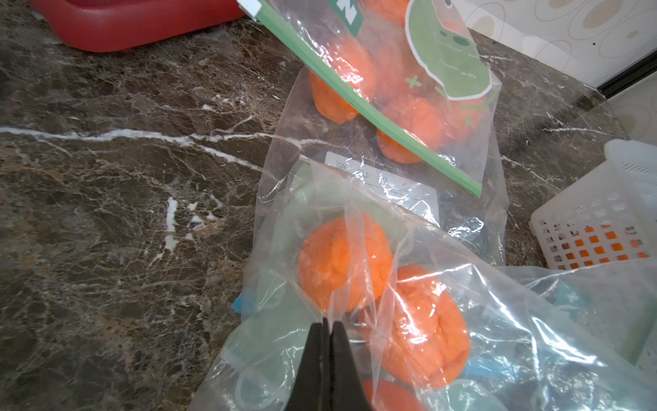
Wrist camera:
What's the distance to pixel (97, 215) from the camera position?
Roughly 16.0 cm
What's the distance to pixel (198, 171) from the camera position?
Roughly 19.3 cm
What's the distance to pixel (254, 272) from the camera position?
Roughly 17.5 cm
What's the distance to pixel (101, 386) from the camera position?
Roughly 13.2 cm
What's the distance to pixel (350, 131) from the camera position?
Roughly 26.3 cm
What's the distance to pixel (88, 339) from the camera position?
Roughly 13.7 cm
